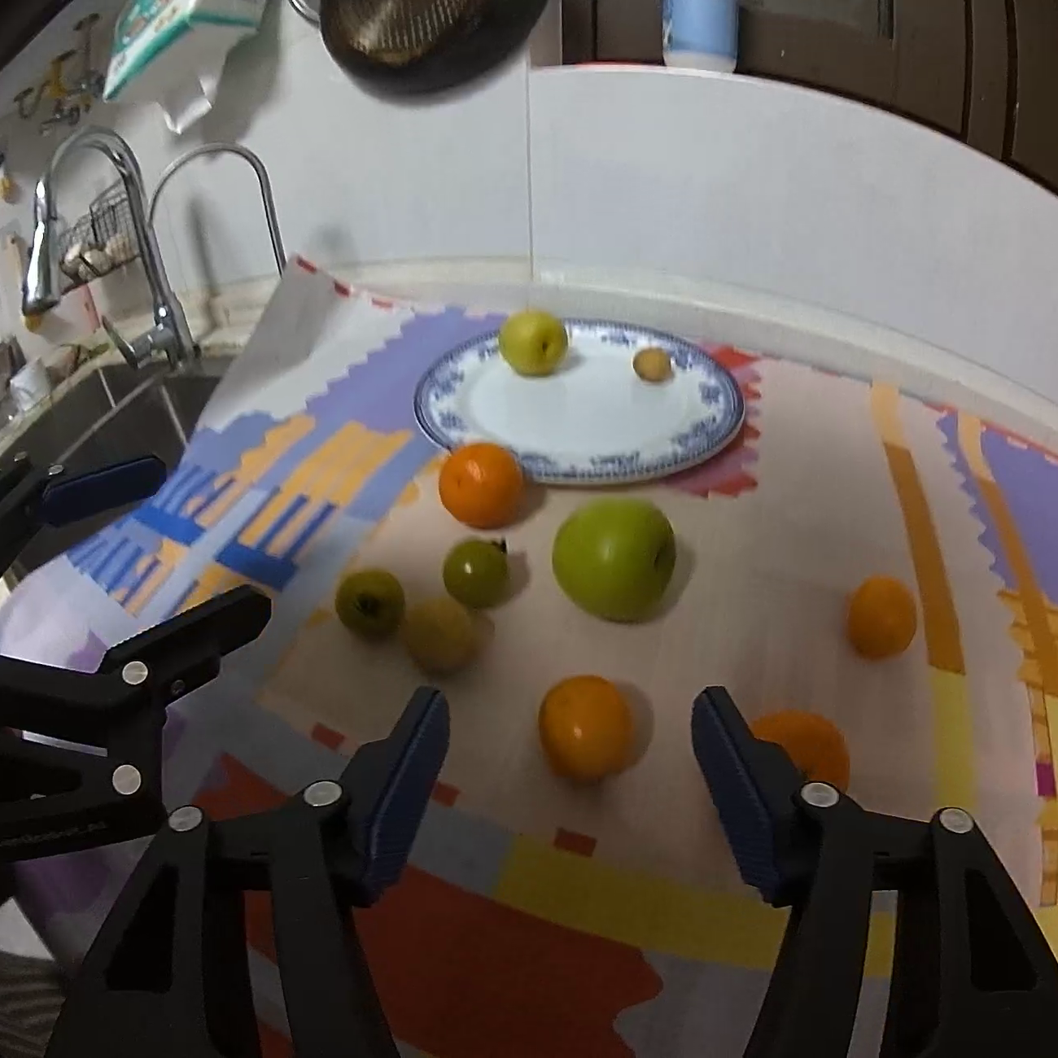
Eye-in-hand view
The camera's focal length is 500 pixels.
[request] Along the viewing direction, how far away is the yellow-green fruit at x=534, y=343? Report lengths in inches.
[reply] About 12.6 inches.
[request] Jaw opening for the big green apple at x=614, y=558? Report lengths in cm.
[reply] 4.8 centimeters, roughly.
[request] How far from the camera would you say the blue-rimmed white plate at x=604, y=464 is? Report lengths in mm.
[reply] The camera is 260 millimeters from the blue-rimmed white plate at x=604, y=464.
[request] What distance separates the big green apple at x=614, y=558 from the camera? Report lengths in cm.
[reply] I'd say 17.9 centimeters.
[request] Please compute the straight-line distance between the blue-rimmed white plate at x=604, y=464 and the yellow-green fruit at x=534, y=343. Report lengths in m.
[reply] 0.121 meters
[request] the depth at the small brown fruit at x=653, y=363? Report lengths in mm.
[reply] Depth: 329 millimeters.
